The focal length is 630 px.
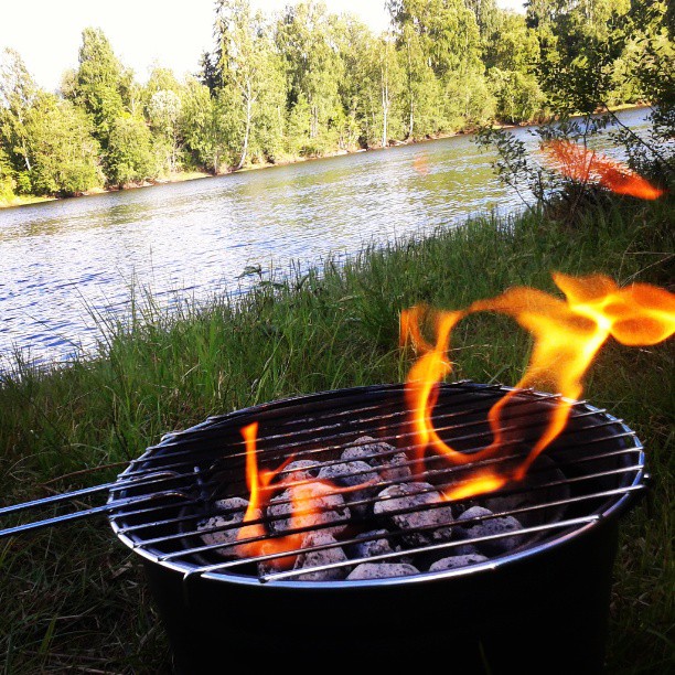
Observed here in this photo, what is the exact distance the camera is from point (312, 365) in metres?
3.23

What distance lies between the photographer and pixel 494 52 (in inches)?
1948

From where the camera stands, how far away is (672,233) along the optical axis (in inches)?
144

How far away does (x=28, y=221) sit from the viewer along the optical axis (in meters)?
25.4

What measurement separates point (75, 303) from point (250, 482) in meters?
8.64

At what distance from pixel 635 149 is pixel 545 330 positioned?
2.85 m

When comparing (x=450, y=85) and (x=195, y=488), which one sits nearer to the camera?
(x=195, y=488)

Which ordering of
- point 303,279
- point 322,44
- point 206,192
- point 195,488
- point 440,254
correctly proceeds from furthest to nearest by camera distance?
point 322,44 > point 206,192 > point 440,254 > point 303,279 > point 195,488

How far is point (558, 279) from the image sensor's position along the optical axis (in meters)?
3.71

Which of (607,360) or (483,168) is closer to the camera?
(607,360)

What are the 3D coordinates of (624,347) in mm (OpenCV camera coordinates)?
(1347, 49, 2932)

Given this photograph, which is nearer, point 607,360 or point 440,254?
point 607,360

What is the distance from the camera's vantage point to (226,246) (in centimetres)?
1298

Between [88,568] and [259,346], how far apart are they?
1.61m

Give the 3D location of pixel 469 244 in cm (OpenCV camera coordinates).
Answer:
(120, -85, 571)

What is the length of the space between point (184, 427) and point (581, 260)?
2.57 m

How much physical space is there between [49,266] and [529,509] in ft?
44.9

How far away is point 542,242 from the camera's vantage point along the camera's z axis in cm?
445

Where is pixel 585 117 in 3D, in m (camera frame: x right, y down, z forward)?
(2.01, -1.79, 5.09)

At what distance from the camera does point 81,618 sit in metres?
1.85

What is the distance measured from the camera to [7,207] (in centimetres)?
3769

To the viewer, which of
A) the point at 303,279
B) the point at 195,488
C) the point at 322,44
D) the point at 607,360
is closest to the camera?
the point at 195,488

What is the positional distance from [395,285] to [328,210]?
12.3 metres
